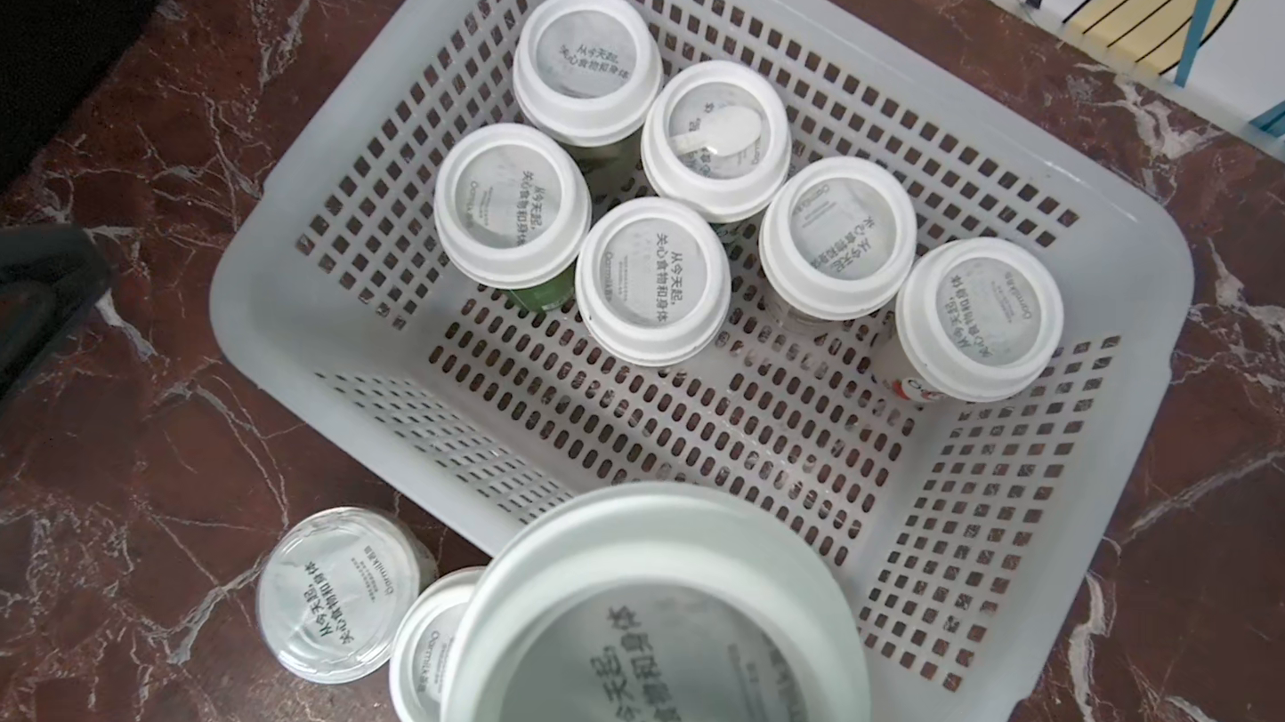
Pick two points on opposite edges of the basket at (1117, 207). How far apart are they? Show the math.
Physical size ≈ 35.7 cm
Edge pixels: (335, 90), (1103, 533)
Size in the image = √((1103 - 335)² + (533 - 90)²) = 887 px
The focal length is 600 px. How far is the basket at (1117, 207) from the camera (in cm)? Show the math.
Distance from the camera = focal length · physical size / size in the image = 600 · 35.7 / 887 = 24.1 cm
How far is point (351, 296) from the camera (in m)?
0.291
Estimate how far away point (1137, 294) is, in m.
0.261
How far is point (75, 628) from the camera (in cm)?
31.7
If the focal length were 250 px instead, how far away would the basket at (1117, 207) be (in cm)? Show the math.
Distance from the camera = focal length · physical size / size in the image = 250 · 35.7 / 887 = 10.1 cm
